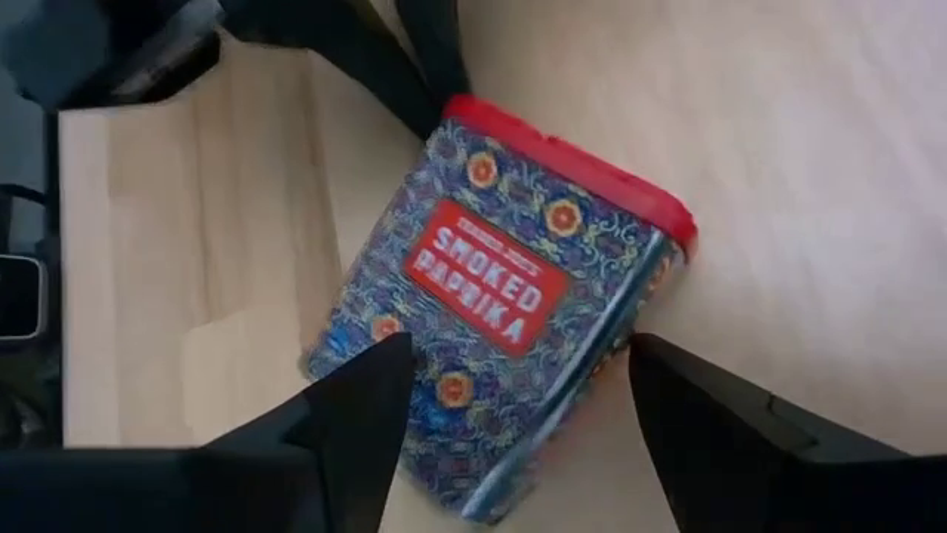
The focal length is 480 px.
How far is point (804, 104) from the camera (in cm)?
12.1
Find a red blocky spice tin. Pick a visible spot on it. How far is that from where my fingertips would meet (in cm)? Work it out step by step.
Where the fingertips would meet: at (521, 351), depth ≈ 10.9 cm
Red blocky spice tin: at (524, 249), depth ≈ 10.5 cm
Ahead = object depth − fingertip depth = 10.5 − 10.9 = -0.4 cm
Right of the fingertips ≈ 0.0 cm
Down from the fingertips ≈ -2.3 cm
Distance = √(ahead² + right² + down²) = √((-0.4)² + 0.0² + (-2.3)²) = 2.3 cm
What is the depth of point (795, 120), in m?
0.12
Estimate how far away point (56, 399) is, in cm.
24.5
